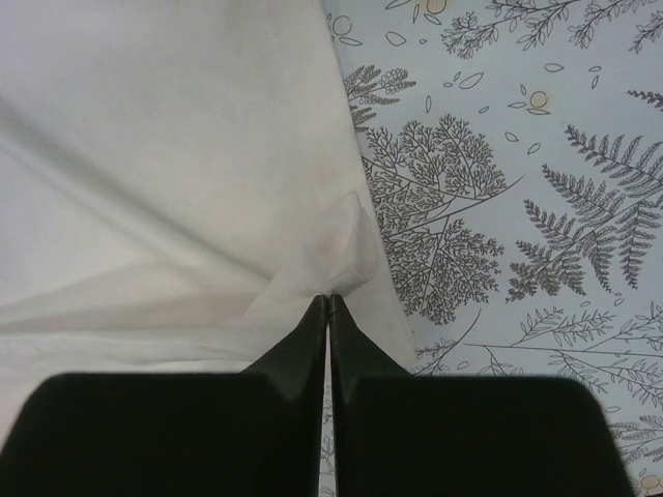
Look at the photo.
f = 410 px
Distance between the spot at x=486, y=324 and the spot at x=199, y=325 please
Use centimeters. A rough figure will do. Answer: about 16 centimeters
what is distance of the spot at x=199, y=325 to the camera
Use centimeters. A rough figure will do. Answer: about 22 centimeters
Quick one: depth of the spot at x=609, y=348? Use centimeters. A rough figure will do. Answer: about 22 centimeters
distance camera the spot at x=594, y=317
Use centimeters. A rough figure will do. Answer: about 21 centimeters
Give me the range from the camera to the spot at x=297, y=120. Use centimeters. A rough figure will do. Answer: about 19 centimeters
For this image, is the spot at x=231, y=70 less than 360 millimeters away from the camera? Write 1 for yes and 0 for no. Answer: 1
